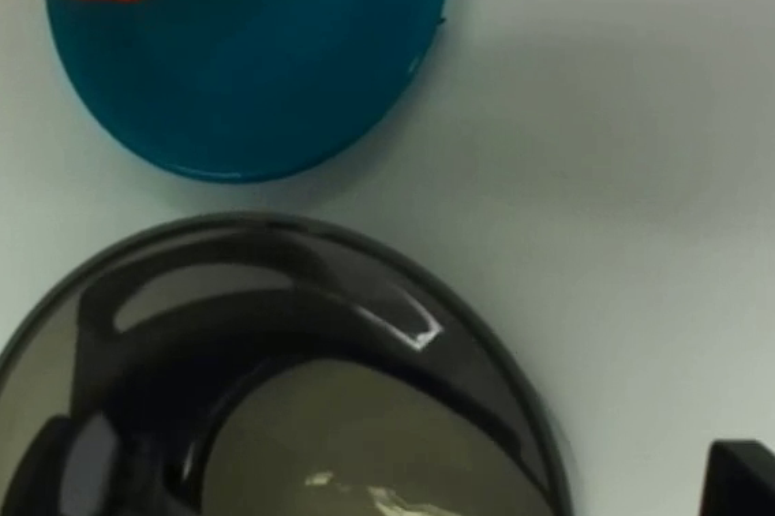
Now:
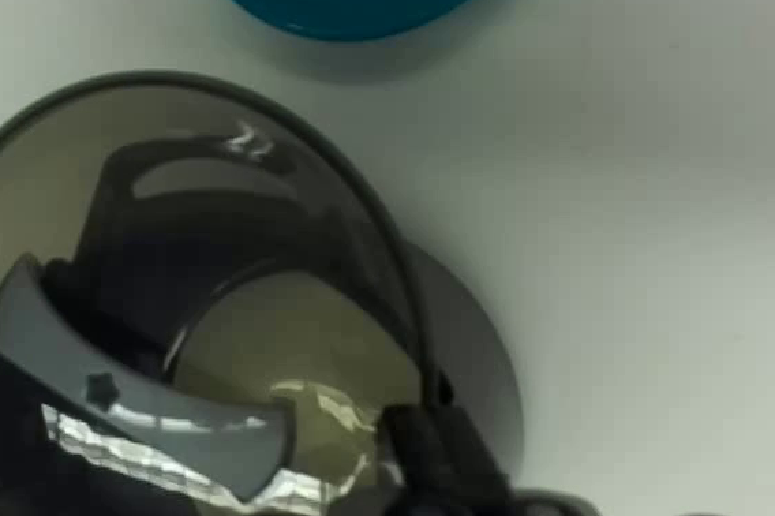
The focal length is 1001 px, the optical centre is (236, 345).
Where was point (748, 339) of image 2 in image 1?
[656, 454]
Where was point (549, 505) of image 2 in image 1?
on the gripper
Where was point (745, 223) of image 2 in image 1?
[642, 342]
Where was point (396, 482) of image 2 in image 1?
on the gripper
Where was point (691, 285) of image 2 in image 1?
[597, 405]
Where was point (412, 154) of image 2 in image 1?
hidden
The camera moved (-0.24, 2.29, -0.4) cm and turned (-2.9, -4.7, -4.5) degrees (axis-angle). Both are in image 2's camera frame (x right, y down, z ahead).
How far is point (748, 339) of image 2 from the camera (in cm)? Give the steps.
Match in image 1: (656, 454)
Lens distortion: small
Corrected for the turn = (656, 454) rotated by (2.9, 4.7, 4.5) degrees = (745, 443)
Shift in y = 443 - 339 = 104 px
Pixels from centre = 443 - 345 = 98 px
Depth = (focal length * move down - pixels from centre * move ahead) / shift = (1001 * 2.29 - 98 * (-0.4)) / 104 = (2292.29 - (-39.2)) / 104 = 2331.49 / 104 = 22.4 cm
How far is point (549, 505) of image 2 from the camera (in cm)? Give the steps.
Match in image 1: it moves with the camera, so can't triangulate
Depth by eye: about 13.1 cm
